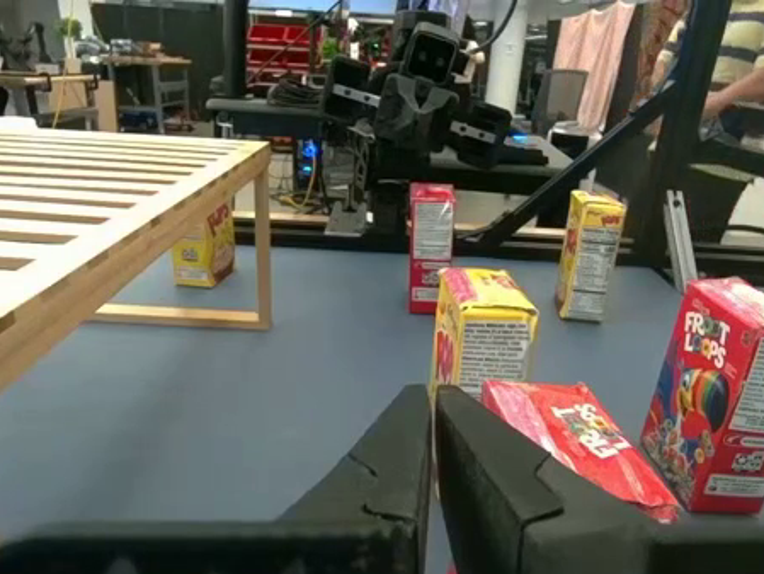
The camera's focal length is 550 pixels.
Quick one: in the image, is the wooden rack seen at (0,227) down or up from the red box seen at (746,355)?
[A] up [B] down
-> [A] up
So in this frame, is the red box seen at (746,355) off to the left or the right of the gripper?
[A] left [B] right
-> [B] right
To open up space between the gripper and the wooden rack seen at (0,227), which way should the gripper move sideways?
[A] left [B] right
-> [B] right
